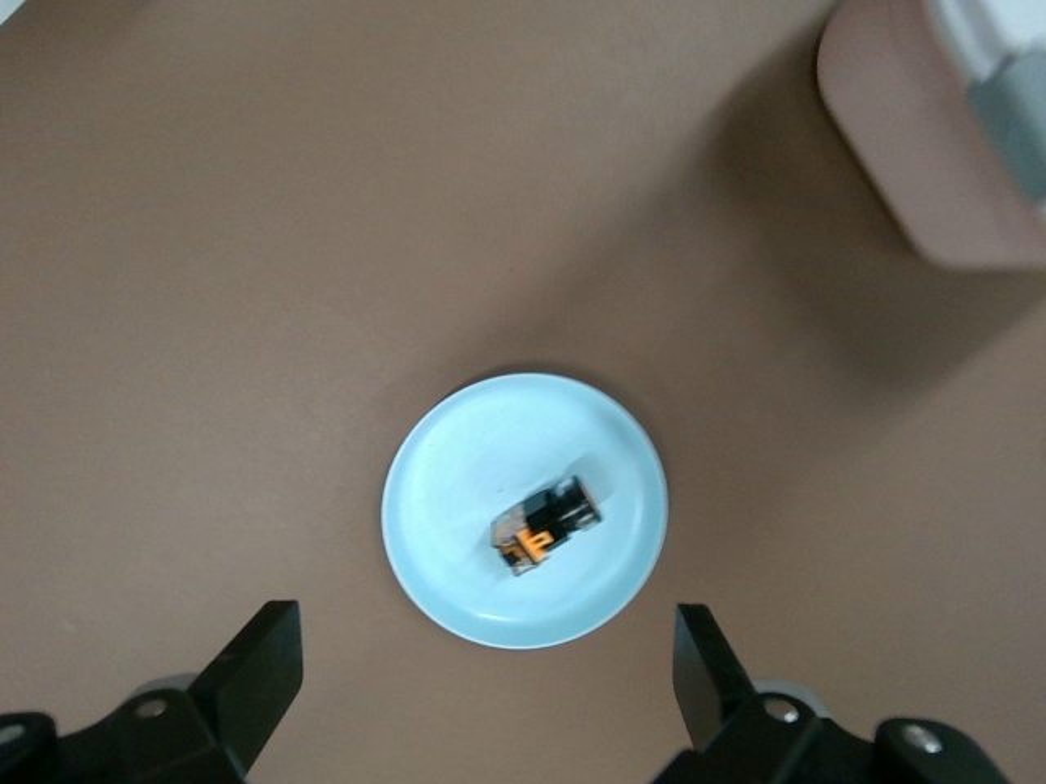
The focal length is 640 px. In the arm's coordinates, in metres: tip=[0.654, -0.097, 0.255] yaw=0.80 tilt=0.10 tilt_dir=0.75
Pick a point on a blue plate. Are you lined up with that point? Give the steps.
Blue plate: at (510, 433)
Spot straight below the gripper: (475, 459)
Offset right in the picture ≈ 0.023 m
Offset up in the picture ≈ 0.017 m
Picture right, in the arm's axes = (cos(yaw), sin(yaw)) = (cos(0.80), sin(0.80)) = (0.697, 0.717)
Picture up, in the arm's axes = (-sin(yaw), cos(yaw)) = (-0.717, 0.697)
Move = offset right × picture right + offset up × picture up = 0.023 × (0.697, 0.717) + 0.017 × (-0.717, 0.697) = (0.004, 0.028) m
New position = tip + move = (0.654, -0.097) + (0.004, 0.028) = (0.658, -0.069) m
Length of the move = √(0.004² + 0.028²) = 0.028 m
Lined up (within 0.02 m)? 0.028 ≥ 0.02, so no
